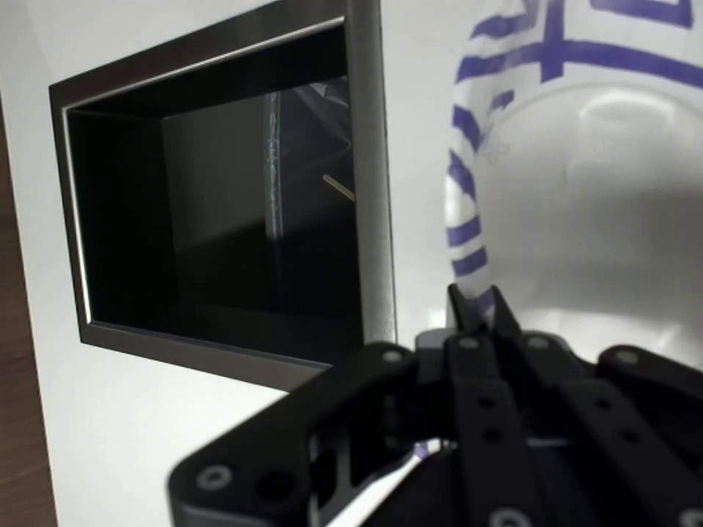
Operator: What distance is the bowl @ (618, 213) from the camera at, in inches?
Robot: around 6.8 in
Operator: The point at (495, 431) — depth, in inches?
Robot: around 3.5 in
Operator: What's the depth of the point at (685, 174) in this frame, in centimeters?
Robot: around 16.1 cm
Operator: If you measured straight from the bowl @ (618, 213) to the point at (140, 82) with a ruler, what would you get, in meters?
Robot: around 0.278 m
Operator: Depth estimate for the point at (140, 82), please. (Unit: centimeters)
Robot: around 32.6 cm
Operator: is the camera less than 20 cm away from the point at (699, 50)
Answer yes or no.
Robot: yes
